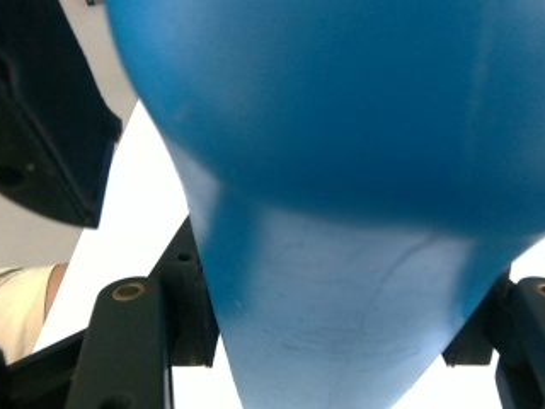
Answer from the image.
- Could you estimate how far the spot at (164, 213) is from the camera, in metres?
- About 0.347 m
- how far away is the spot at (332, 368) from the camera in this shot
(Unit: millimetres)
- About 72 mm
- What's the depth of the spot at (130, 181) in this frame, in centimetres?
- About 37.1 cm
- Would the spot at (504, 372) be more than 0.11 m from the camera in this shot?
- Nope
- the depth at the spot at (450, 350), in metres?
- About 0.080 m
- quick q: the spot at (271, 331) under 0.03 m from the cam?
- Nope
